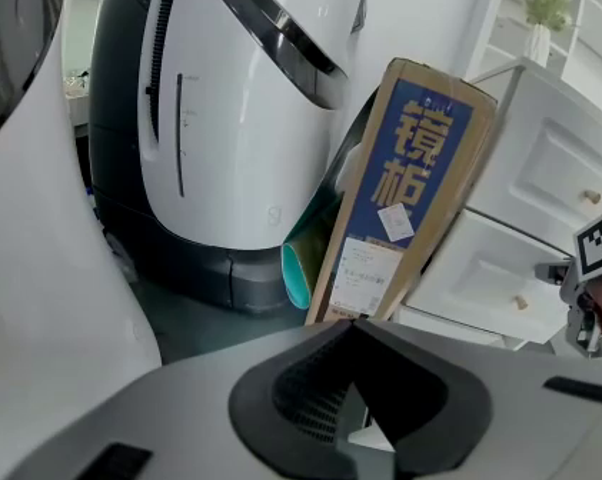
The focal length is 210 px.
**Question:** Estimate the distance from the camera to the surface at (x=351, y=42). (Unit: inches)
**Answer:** 16.6

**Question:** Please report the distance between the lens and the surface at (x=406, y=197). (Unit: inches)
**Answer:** 10.9

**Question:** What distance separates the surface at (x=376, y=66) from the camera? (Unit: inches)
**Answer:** 24.8

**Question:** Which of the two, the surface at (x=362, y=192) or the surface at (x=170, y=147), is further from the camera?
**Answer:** surface at (x=170, y=147)

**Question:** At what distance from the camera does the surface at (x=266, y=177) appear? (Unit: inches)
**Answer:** 16.3

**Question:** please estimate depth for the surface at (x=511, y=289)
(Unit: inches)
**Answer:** 11.4

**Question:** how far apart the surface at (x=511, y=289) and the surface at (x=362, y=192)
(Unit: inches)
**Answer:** 13.9

